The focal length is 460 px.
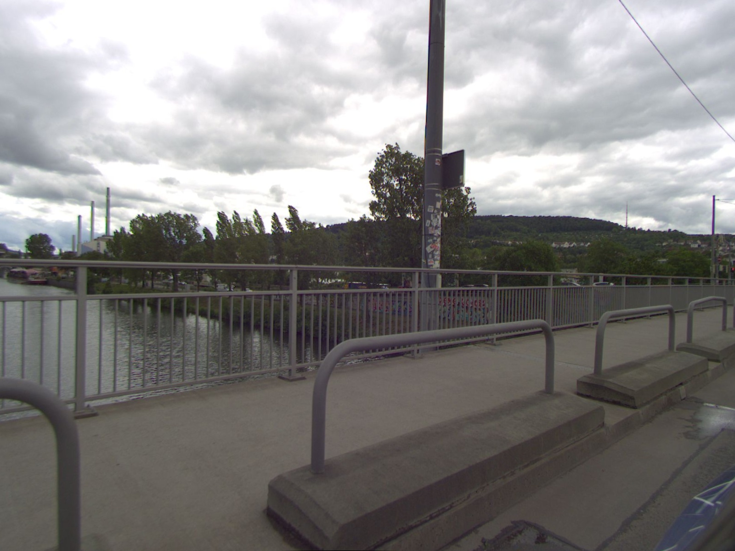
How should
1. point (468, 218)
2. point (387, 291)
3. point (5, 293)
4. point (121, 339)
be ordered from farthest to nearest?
point (468, 218) → point (387, 291) → point (121, 339) → point (5, 293)

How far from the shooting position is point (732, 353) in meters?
8.22

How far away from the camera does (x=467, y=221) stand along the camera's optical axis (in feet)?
227

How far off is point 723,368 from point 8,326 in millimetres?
9347

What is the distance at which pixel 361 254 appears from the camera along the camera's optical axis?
7889 centimetres

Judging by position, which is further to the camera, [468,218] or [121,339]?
[468,218]

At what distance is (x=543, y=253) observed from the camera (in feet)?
176

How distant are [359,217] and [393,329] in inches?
2642

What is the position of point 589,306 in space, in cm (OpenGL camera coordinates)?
(537, -71, -1140)

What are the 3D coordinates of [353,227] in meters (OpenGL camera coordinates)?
(-2.18, 7.48, -72.86)

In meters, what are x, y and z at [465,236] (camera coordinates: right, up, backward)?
(14.08, 5.52, -66.73)

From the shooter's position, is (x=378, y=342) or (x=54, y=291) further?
(x=378, y=342)

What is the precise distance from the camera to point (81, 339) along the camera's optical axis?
12.6 feet

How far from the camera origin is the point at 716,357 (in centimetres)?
786

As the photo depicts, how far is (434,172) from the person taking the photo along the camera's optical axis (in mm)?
7879

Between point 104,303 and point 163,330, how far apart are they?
23.6 inches

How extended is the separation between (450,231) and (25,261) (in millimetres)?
62645

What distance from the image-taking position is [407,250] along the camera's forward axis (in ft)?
199

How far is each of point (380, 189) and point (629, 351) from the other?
58.4 m

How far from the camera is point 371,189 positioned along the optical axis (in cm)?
6985

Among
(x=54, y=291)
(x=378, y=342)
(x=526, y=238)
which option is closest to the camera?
(x=54, y=291)

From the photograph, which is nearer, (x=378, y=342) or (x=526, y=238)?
(x=526, y=238)

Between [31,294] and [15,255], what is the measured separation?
0.33 metres
